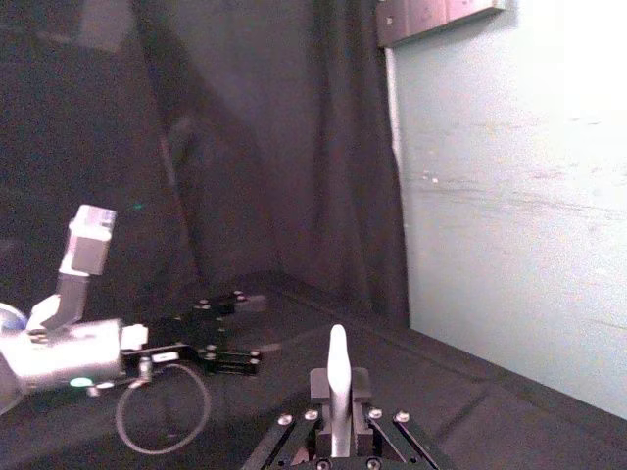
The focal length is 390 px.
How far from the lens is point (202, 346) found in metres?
0.38

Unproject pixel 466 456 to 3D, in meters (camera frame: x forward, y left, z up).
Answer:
(0.361, -0.145, -0.209)

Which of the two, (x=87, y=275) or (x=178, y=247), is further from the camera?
(x=178, y=247)

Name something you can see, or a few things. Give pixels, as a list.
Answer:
- spoon [335, 376]

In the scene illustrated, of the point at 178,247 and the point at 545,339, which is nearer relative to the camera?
the point at 545,339

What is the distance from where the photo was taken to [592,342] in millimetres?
667

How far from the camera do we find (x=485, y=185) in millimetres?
758

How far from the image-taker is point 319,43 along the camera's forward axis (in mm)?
834

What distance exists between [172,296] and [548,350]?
30.42 inches

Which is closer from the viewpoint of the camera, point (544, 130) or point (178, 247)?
point (544, 130)

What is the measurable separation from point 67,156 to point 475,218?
2.609 feet

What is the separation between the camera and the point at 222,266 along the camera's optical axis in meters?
0.89

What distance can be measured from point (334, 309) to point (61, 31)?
2.190 feet

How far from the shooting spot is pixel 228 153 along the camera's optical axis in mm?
830

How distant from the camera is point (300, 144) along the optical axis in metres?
0.88

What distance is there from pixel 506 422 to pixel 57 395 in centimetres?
57.1

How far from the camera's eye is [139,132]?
0.74m

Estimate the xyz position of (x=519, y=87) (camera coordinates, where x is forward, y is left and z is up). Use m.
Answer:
(0.665, -0.359, 0.258)
